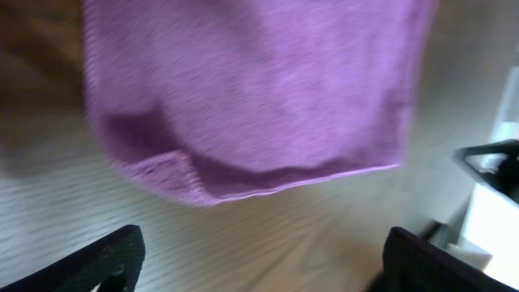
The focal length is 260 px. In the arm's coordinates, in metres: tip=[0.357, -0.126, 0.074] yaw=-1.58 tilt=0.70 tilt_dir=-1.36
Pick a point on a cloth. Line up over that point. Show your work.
Cloth: pixel (251, 92)
Spot straight below the gripper: (169, 167)
Error right in the image ≈ 0.061 m
Error up in the image ≈ 0.041 m
Image right, in the arm's axes = (cos(yaw), sin(yaw)) = (cos(-1.58), sin(-1.58)) = (-0.009, -1.000)
Image up, in the arm's axes = (-sin(yaw), cos(yaw)) = (1.000, -0.009)
Move = error right × image right + error up × image up = 0.061 × (-0.009, -1.000) + 0.041 × (1.000, -0.009) = (0.040, -0.061) m
Goal = tip + move = (0.357, -0.126) + (0.040, -0.061) = (0.397, -0.187) m
Distance to move = √(0.040² + (-0.061)²) = 0.073 m
Lined up already (within 0.02 m)? 0.073 ≥ 0.02, so no
